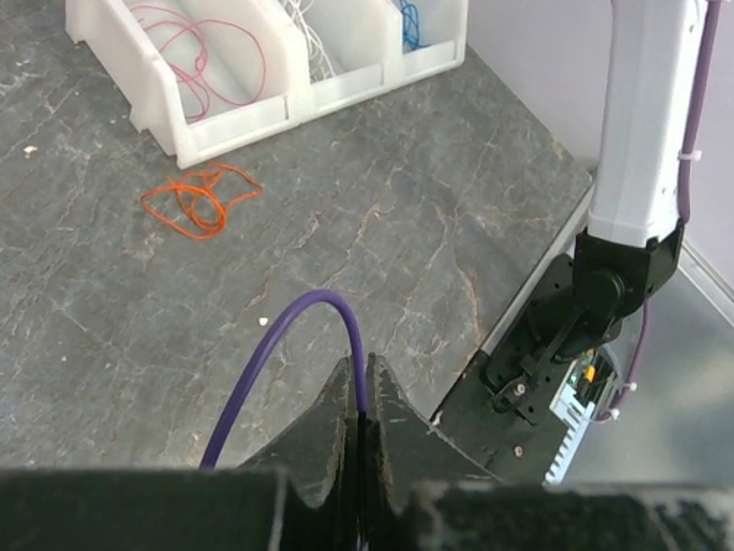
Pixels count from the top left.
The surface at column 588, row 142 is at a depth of seven hundred twenty-six millimetres.
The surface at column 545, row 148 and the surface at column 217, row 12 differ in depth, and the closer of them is the surface at column 217, row 12.
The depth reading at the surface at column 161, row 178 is four hundred forty-four millimetres.
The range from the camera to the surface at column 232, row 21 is four hundred eighty-five millimetres.
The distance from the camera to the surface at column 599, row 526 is thirty-one millimetres.
